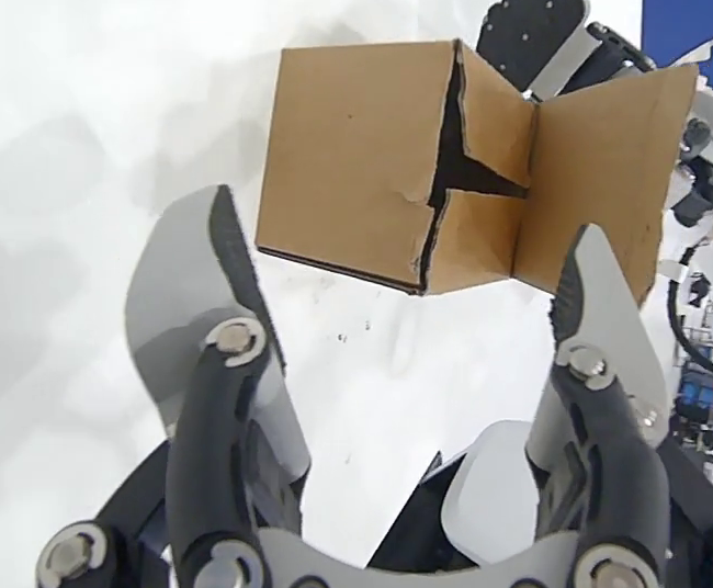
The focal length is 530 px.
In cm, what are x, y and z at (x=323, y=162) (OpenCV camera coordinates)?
(-1.2, -4.8, 19.1)

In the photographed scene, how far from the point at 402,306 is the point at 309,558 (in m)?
0.250

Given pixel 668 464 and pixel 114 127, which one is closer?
pixel 668 464

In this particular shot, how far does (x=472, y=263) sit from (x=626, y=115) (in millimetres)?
72

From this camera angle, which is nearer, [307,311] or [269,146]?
[269,146]

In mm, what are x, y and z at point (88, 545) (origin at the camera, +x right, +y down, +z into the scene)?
(-37, 34, 78)

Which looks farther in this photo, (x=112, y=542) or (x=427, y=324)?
(x=427, y=324)

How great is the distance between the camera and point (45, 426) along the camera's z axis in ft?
0.563

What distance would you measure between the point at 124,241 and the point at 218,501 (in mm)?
127

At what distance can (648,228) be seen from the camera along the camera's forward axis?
0.470ft

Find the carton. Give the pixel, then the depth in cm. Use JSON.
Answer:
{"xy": [359, 161], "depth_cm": 18.0}

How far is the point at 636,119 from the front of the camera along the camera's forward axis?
0.150 m

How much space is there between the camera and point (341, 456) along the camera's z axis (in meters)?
0.300

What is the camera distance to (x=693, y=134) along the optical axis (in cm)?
20.9

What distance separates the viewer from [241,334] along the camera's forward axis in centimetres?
9.0

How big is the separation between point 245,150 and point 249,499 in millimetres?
156

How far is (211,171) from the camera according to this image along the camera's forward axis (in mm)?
194

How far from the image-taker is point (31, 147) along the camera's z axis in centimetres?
14.8
